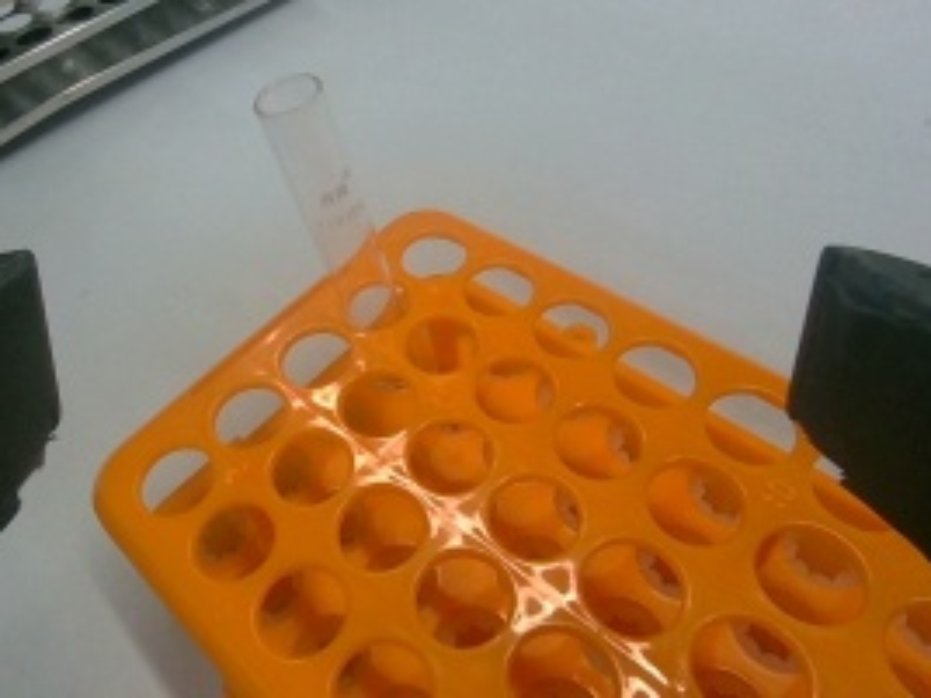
[request] Turning the image 90 degrees clockwise, in which half would the test tube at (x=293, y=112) land, bottom or top?
[reply] top
[request] If the picture stays fixed, which way must the frame move to put the test tube in the centre, left or right?
[reply] left
